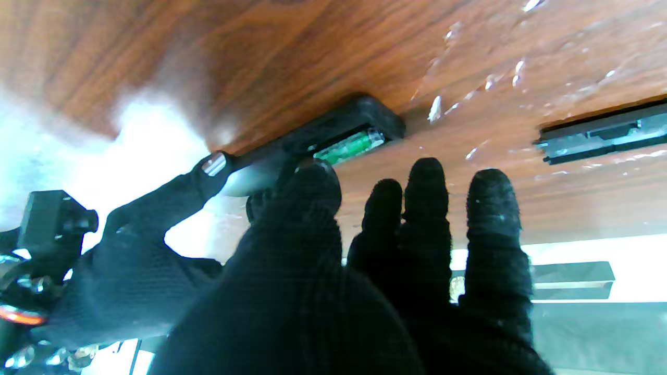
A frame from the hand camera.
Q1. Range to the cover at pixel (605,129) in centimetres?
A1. It's roughly 14.0 centimeters from the lens.

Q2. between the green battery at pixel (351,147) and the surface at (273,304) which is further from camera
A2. The farther one is the green battery at pixel (351,147).

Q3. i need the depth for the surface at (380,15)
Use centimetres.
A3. Maybe 9.4 centimeters.

